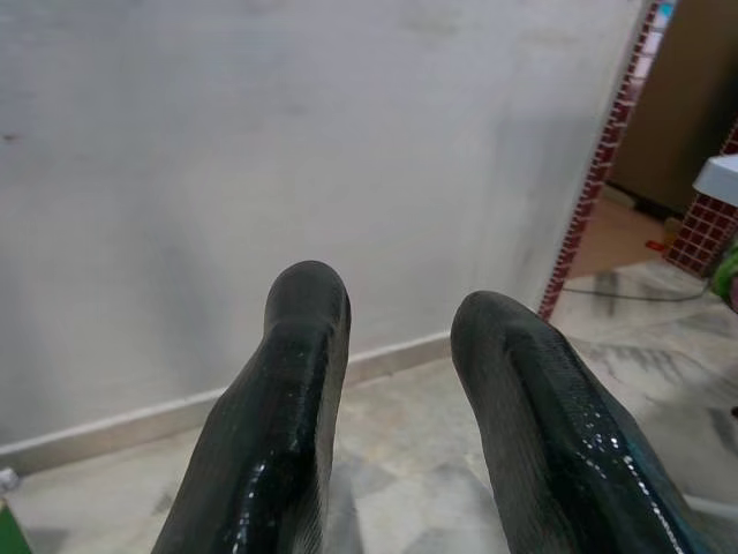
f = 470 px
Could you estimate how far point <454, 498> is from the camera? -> approximately 97.0 centimetres
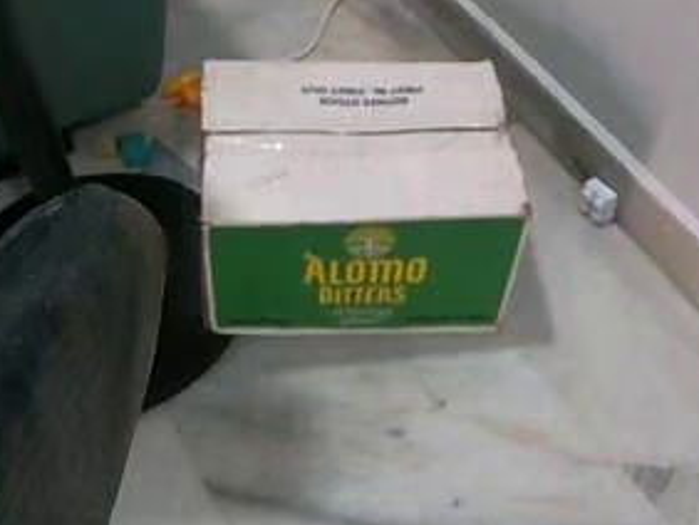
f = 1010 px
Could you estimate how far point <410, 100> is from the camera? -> approximately 91.3 centimetres
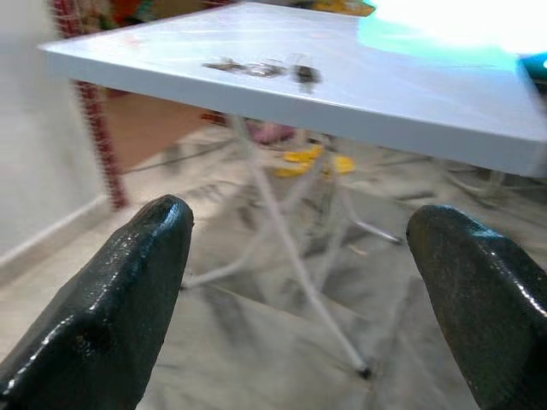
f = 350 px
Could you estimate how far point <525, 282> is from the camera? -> approximately 6.3 centimetres
